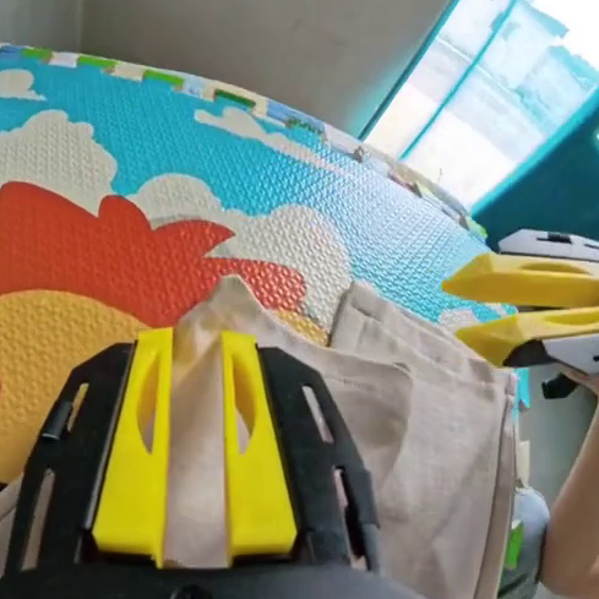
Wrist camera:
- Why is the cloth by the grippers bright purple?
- It's not purple; it's beige.
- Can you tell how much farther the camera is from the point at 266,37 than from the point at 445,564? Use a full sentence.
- The depth of the point at 266,37 exceeds that of the point at 445,564 by 96.7 cm.
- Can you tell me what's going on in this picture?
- Two grippers with yellow fingers are near a piece of beige fabric lying on a colorful, textured foam mat with a cartoon design.
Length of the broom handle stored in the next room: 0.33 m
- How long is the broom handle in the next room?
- The broom handle is 0.33 m long.
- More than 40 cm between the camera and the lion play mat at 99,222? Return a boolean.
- False
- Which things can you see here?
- Two yellow-fingered grippers, beige fabric, a colorful foam mat, a person's arm, a window
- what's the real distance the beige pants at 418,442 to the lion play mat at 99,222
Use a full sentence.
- Between the beige pants at 418,442 and the lion play mat at 99,222, the distance is 32.9 cm.
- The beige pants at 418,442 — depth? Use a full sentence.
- From the lens, the beige pants at 418,442 are about 28.5 cm away.
